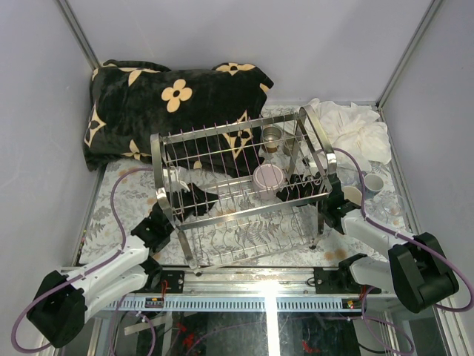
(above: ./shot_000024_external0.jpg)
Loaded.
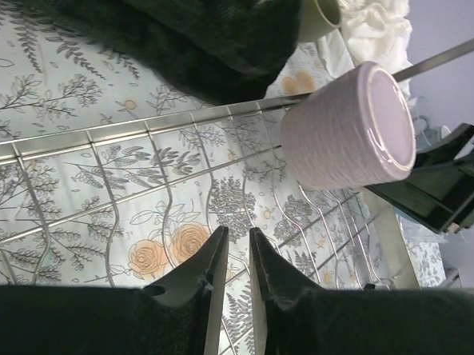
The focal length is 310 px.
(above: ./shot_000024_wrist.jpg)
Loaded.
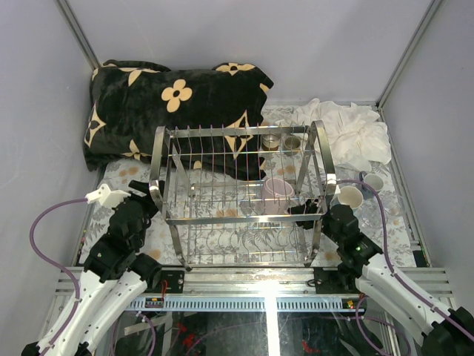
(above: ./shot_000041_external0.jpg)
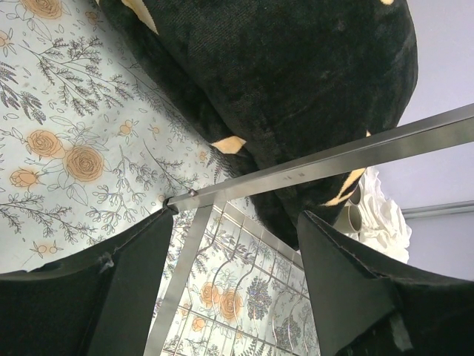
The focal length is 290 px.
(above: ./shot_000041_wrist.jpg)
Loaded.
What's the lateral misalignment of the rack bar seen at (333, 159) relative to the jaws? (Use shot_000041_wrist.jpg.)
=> right by 2.7 inches
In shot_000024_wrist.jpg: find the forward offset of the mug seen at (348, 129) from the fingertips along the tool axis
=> 4.2 inches
